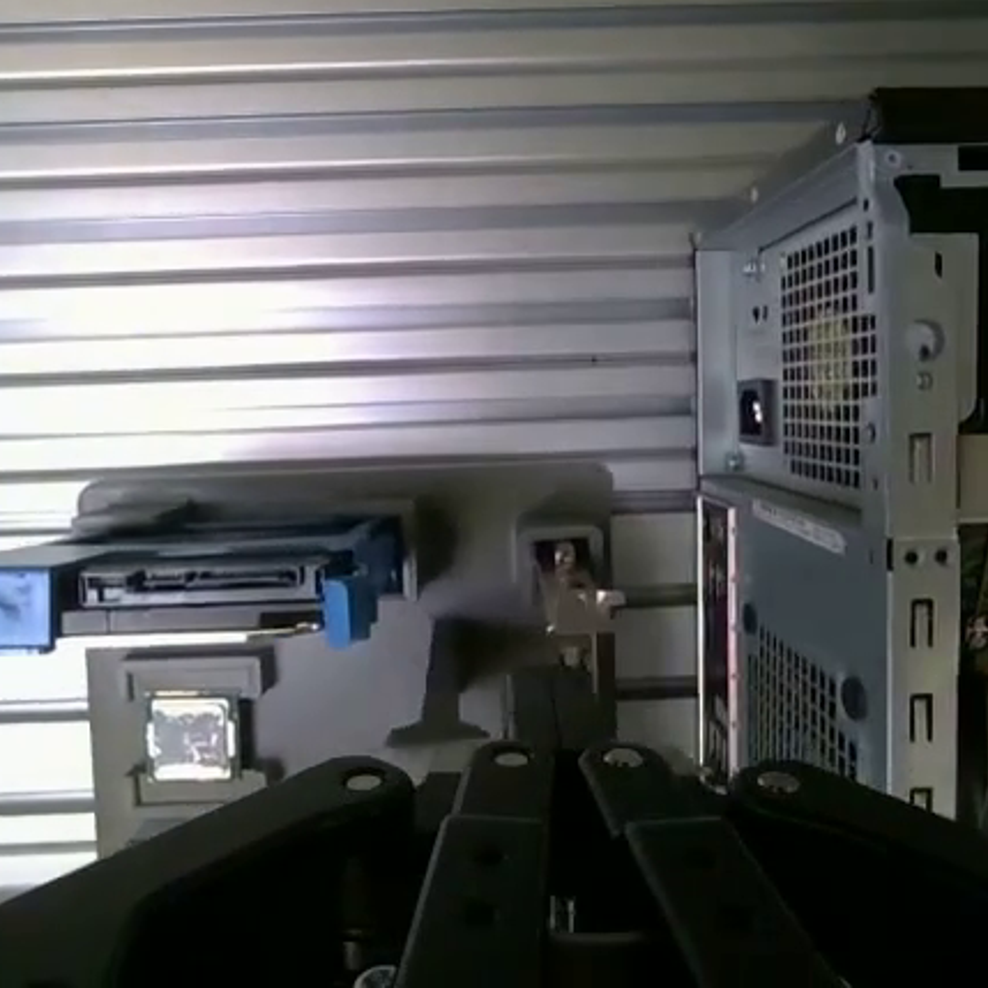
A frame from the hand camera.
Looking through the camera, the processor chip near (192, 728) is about 0.361 m away.
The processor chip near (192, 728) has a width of 0.036 m.
